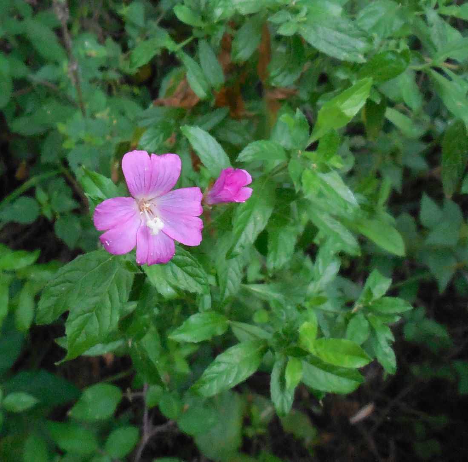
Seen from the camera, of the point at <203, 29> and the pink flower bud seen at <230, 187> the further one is the point at <203, 29>.
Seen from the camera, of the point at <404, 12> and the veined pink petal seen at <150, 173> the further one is the point at <404, 12>.
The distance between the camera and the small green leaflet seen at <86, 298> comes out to 16.5 centimetres.
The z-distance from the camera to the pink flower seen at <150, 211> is 17.0 centimetres.
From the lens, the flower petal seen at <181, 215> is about 16.8 centimetres away.
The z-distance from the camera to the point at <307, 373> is 18.6 centimetres.
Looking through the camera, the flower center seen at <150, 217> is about 16.7 centimetres away.
